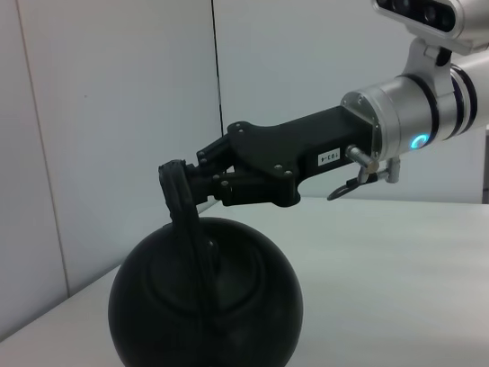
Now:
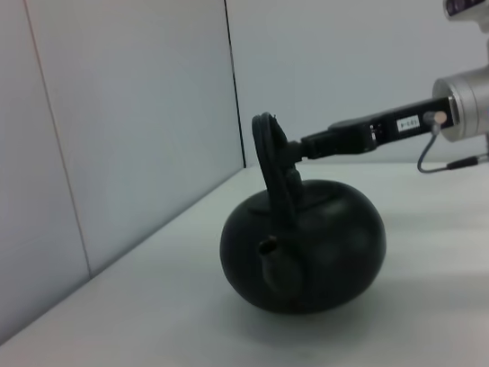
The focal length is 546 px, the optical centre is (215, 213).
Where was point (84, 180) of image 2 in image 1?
[69, 199]
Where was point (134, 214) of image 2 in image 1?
[115, 236]
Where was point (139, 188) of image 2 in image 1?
[122, 210]
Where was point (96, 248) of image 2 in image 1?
[76, 267]
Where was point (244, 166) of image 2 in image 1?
hidden
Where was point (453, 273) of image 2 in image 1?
[418, 307]
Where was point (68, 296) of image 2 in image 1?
[45, 313]
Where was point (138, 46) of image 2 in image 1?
[129, 74]
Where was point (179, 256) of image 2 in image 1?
hidden
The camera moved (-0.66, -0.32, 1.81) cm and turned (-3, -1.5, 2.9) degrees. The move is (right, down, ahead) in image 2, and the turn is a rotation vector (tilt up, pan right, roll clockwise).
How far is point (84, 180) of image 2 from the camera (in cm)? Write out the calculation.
Match in image 1: (69, 199)
Lens distortion: small
Corrected for the turn = (69, 199) rotated by (3, 1.5, -2.9) degrees = (83, 178)
Parallax in y = 178 - 180 = -2 px, too small to triangulate
Estimated depth ~ 59.7 cm
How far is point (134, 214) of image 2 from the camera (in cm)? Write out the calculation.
Match in image 1: (115, 236)
Lens distortion: small
Corrected for the turn = (115, 236) rotated by (3, 1.5, -2.9) degrees = (130, 212)
Parallax in x = 130 - 134 = -4 px, too small to triangulate
Estimated depth ~ 67.6 cm
